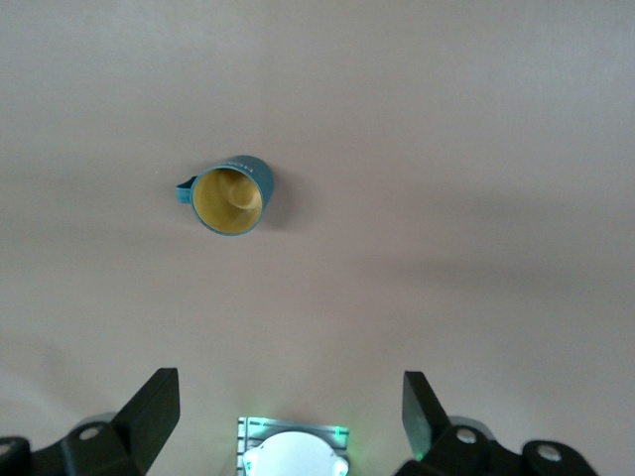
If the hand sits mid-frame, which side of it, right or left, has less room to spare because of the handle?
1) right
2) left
2) left
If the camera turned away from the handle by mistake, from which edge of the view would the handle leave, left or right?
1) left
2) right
1) left
